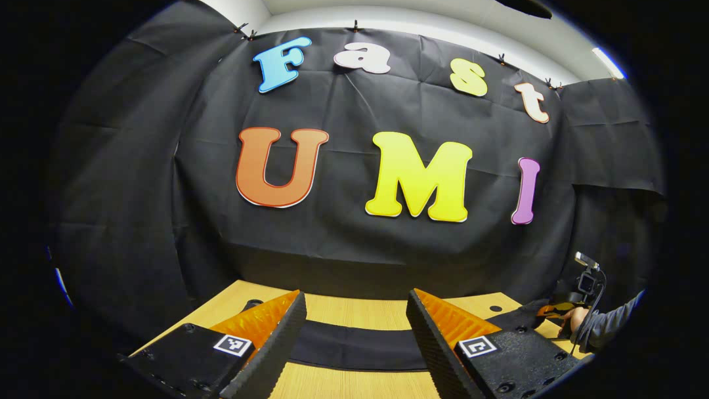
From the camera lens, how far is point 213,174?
1.881 ft

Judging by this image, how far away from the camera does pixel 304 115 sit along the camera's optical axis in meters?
0.611

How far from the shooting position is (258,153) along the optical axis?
1.960 feet

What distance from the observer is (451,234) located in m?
0.598

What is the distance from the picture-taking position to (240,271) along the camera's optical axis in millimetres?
629

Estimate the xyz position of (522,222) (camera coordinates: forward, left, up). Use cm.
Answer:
(59.7, -62.9, -8.7)

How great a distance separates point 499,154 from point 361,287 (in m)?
0.706

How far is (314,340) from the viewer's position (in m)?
0.366

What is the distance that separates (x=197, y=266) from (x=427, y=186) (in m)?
0.857

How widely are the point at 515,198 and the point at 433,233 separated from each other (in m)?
0.362

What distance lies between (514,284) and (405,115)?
2.820ft

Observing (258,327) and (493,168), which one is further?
(493,168)

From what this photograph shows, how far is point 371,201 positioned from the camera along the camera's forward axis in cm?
59.9

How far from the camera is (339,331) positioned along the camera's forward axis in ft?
1.380

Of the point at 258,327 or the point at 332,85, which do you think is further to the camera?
the point at 332,85

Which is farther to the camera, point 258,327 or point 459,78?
point 459,78

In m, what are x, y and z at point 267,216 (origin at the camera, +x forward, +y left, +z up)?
(0.593, 0.263, -0.057)

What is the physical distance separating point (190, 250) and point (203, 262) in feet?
0.238

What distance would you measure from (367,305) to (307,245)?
0.296 m

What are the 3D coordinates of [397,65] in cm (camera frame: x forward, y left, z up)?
(61.9, -15.1, 57.0)

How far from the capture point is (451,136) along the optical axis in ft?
1.994
